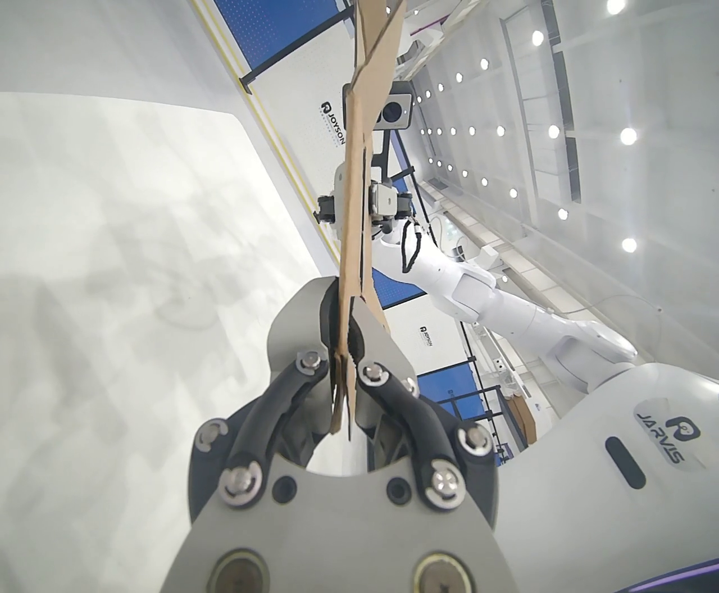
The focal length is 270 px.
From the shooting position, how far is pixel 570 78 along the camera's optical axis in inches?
124.99

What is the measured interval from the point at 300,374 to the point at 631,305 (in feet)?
18.282

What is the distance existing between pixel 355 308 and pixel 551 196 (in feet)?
19.213

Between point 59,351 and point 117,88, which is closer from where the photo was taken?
point 59,351

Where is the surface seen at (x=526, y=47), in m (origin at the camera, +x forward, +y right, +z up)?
(3.518, 2.622, 3.651)

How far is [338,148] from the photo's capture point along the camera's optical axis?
2.712m

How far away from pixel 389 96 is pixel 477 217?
23.009 ft

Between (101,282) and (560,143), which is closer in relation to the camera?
(101,282)

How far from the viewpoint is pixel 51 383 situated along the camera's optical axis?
5.86 inches

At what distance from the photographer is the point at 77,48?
896 mm

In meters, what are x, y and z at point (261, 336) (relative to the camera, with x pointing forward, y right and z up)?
(0.381, -0.116, -0.049)

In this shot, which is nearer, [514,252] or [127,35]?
[127,35]

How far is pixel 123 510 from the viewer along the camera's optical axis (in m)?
0.159

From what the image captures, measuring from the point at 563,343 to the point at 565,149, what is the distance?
16.253 feet

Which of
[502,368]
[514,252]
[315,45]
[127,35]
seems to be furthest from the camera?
[514,252]

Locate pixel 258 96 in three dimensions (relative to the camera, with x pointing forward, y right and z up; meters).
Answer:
(2.562, -0.838, 2.021)

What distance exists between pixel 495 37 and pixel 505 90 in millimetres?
785

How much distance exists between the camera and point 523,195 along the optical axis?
197.83 inches

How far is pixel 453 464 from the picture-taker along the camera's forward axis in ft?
0.209

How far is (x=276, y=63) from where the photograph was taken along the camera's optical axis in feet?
7.899

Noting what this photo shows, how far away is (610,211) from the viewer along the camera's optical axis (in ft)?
11.571

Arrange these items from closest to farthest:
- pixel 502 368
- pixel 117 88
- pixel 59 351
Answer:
pixel 59 351
pixel 117 88
pixel 502 368

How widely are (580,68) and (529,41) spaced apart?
0.941 m
